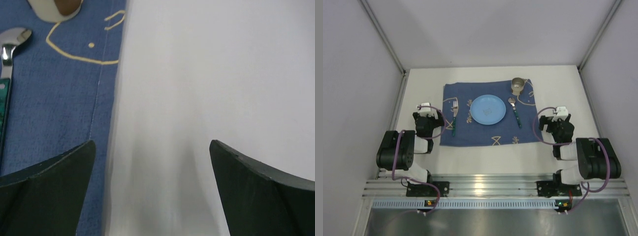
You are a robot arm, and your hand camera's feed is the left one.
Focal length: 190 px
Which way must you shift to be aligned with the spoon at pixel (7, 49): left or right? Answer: left
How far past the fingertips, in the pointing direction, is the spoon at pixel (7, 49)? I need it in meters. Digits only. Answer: 0.128
